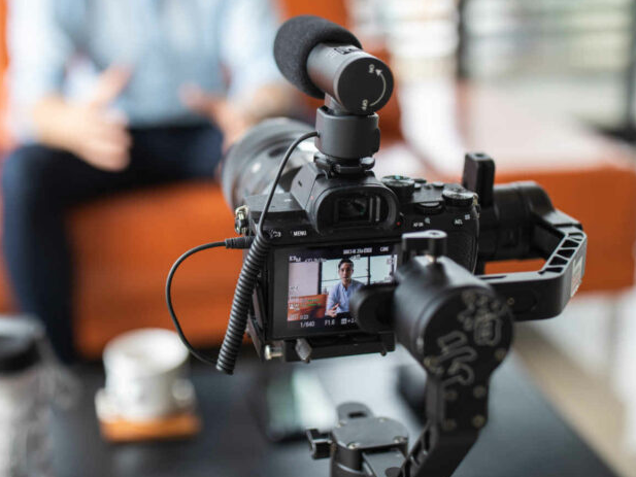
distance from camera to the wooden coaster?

142 centimeters

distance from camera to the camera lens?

93 centimeters

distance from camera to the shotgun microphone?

83 centimeters

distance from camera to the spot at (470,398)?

80 centimeters

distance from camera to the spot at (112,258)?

189 centimeters

